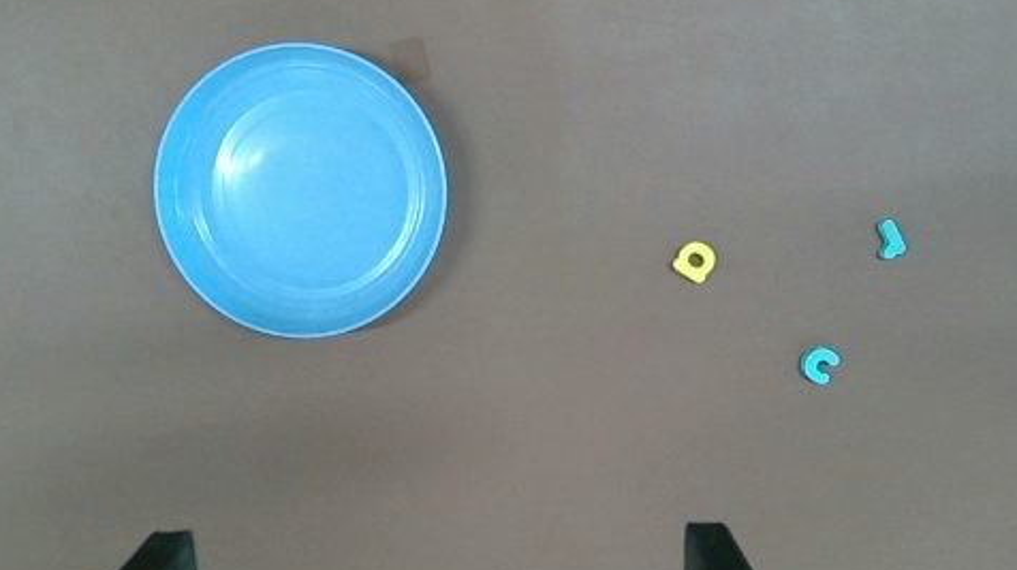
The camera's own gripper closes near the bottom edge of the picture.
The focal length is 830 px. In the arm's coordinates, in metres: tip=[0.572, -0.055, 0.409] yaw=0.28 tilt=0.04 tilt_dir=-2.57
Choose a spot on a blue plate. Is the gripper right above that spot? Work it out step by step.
Blue plate: at (298, 193)
Spot straight below the gripper: (505, 263)
Offset right in the picture ≈ -0.143 m
Offset up in the picture ≈ 0.052 m
Picture right, in the arm's axes = (cos(yaw), sin(yaw)) = (cos(0.28), sin(0.28)) = (0.961, 0.276)
Picture up, in the arm's axes = (-sin(yaw), cos(yaw)) = (-0.276, 0.961)
Move = offset right · picture right + offset up · picture up = -0.143 · (0.961, 0.276) + 0.052 · (-0.276, 0.961) = (-0.152, 0.011) m
Target = tip + move = (0.572, -0.055) + (-0.152, 0.011) = (0.420, -0.044) m
Distance to move = √((-0.152)² + 0.011²) = 0.152 m
Lined up (within 0.02 m)? 0.152 ≥ 0.02, so no
